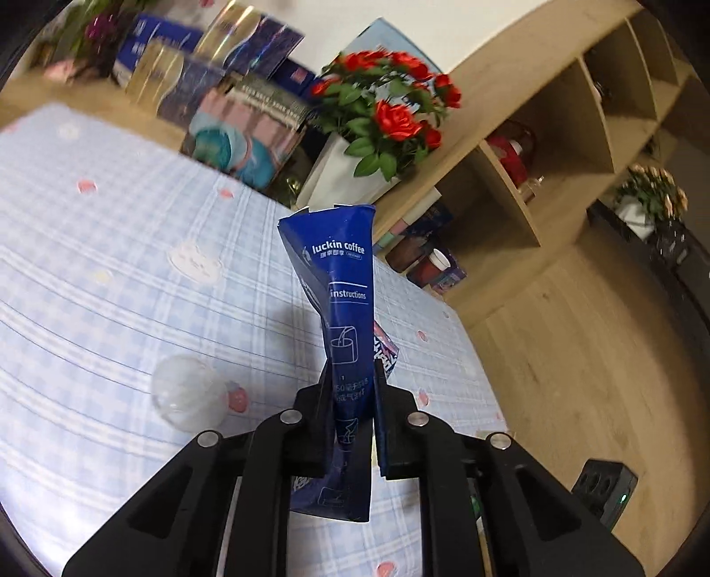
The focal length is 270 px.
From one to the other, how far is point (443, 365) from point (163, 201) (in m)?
0.569

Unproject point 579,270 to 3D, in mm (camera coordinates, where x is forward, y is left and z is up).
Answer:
(636, -712, 79)

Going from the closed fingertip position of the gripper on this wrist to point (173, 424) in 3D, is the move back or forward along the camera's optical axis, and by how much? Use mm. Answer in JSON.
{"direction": "forward", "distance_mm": 26}

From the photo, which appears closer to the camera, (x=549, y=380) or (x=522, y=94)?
(x=522, y=94)

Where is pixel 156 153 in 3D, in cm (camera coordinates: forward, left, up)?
(31.2, 31.9, 22.9)

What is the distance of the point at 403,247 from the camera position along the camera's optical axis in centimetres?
72.0

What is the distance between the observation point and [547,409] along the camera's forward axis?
0.583m

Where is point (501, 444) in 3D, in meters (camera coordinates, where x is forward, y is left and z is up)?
(0.063, -0.044, -0.044)

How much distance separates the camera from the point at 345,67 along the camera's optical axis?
1.159ft

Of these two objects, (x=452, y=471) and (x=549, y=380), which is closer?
(x=452, y=471)

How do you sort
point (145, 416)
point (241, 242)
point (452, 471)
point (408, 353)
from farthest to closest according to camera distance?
point (408, 353) → point (241, 242) → point (145, 416) → point (452, 471)

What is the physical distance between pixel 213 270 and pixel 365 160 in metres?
0.280

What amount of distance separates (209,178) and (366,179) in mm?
286

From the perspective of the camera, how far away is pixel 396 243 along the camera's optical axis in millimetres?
752

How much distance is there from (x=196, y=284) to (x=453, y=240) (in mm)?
889

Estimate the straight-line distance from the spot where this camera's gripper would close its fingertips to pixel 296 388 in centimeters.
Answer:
15.7

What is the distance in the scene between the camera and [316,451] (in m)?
0.069

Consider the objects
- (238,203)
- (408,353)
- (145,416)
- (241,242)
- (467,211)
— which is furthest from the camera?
(467,211)

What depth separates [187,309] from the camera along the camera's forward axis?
228 millimetres

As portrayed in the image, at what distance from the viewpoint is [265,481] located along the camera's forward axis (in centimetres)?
5.3

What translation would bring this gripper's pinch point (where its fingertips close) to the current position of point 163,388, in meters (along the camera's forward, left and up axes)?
(0.037, 0.149, -0.038)

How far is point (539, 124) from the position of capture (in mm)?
669

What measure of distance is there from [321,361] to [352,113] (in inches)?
15.76

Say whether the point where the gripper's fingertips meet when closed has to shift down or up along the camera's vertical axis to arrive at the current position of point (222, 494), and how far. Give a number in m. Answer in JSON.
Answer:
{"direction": "down", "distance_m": 0.022}

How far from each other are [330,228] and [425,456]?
0.087m

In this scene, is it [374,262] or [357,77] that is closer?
[357,77]

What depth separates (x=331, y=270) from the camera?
98 mm
